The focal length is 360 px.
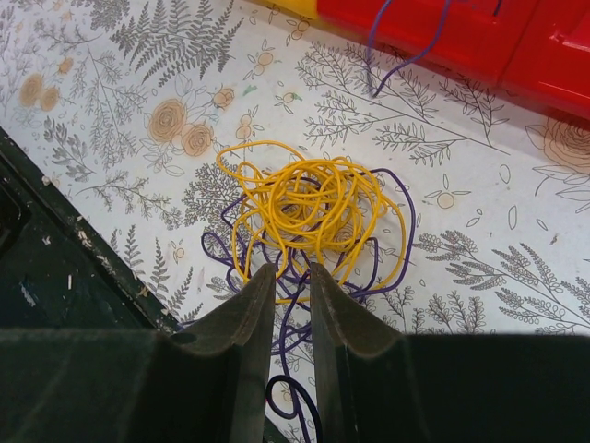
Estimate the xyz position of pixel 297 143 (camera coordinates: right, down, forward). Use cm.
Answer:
(0.1, -5.7, 25.1)

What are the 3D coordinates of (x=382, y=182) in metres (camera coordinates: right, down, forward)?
(0.053, -0.026, 0.222)

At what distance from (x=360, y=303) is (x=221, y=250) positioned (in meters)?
0.105

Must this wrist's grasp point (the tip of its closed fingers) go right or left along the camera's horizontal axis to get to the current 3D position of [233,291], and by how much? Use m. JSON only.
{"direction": "left", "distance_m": 0.041}

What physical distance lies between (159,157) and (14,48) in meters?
0.302

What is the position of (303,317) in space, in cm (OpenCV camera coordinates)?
(0.5, 5.7, 22.5)

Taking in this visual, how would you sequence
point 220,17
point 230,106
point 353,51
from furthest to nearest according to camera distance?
1. point 220,17
2. point 230,106
3. point 353,51

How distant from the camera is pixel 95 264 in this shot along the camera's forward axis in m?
0.313

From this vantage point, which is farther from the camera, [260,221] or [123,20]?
[123,20]

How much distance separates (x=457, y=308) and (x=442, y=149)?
9.1 centimetres

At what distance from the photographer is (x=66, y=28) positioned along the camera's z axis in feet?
1.294

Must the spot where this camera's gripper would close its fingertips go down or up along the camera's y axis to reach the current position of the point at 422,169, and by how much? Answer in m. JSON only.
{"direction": "up", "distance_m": 0.052}

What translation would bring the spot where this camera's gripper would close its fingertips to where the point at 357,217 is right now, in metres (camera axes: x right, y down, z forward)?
(0.038, -0.024, 0.063)

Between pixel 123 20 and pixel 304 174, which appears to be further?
pixel 123 20

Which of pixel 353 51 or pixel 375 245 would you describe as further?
pixel 353 51

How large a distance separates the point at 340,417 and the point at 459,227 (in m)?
0.161

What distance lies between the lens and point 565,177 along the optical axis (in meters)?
0.185

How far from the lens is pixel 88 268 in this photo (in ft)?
1.031

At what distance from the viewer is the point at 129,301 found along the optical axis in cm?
29.4

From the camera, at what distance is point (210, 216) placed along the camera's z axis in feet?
0.877

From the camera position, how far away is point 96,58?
0.362 m

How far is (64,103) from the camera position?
0.367 m

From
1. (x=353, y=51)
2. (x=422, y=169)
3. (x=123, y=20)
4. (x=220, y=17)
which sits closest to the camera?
(x=422, y=169)

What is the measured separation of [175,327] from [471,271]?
20.3cm

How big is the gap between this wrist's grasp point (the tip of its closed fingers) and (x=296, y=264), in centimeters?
8.2

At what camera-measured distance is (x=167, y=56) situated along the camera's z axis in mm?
321

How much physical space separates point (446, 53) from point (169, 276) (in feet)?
0.760
